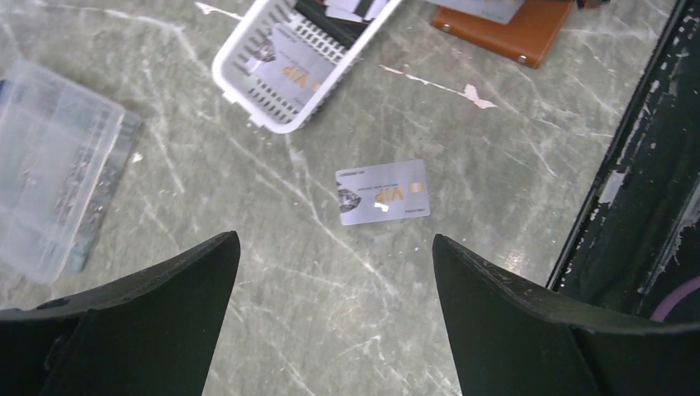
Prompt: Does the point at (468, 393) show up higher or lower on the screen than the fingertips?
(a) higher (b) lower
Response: (b) lower

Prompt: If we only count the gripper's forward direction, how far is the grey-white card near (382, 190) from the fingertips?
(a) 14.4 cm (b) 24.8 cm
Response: (a) 14.4 cm

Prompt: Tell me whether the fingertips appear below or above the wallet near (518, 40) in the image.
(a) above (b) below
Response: (b) below

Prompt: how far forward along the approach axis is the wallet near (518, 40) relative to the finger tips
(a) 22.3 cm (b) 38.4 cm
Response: (a) 22.3 cm

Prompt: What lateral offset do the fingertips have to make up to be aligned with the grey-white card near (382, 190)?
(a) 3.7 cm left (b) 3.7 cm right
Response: (b) 3.7 cm right

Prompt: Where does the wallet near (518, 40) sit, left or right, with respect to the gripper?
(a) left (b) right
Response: (b) right

